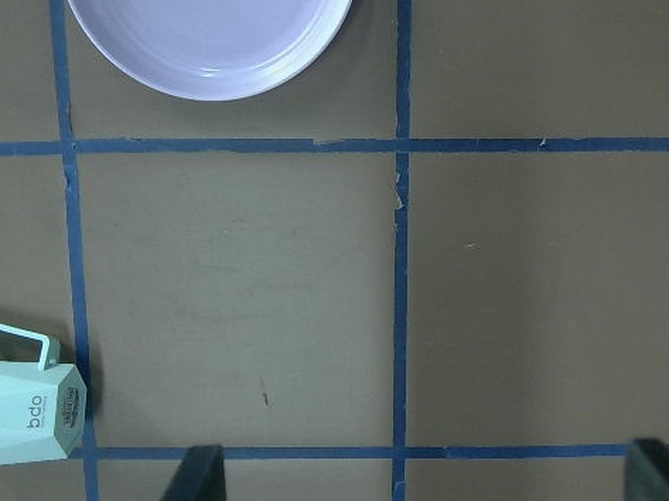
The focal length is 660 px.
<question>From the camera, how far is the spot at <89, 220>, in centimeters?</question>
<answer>49.5 cm.</answer>
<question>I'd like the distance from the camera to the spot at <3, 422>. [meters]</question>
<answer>0.457 m.</answer>
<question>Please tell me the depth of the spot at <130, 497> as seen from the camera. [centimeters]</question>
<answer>53.9 cm.</answer>
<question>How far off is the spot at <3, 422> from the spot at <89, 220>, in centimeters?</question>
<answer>14.9 cm.</answer>
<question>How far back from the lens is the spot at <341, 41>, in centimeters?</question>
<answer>45.9 cm.</answer>
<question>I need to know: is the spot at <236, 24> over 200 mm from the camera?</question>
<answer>Yes.</answer>
